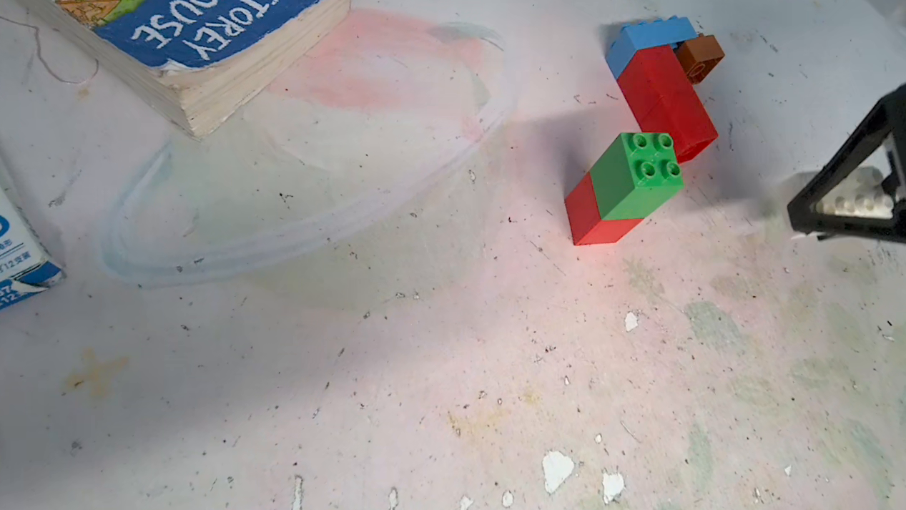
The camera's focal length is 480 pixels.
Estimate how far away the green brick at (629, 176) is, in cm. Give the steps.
Physical span ~ 4.8 cm
Edge pixels: (593, 185), (678, 165)
Span in pixels = sqrt((678 - 593)**2 + (185 - 165)**2) = 87 px
Depth = focal length * physical span / span in pixels = 480 * 4.8 / 87 = 26.5 cm
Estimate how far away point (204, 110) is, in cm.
25.5
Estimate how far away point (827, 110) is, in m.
0.444
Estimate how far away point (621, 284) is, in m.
0.320
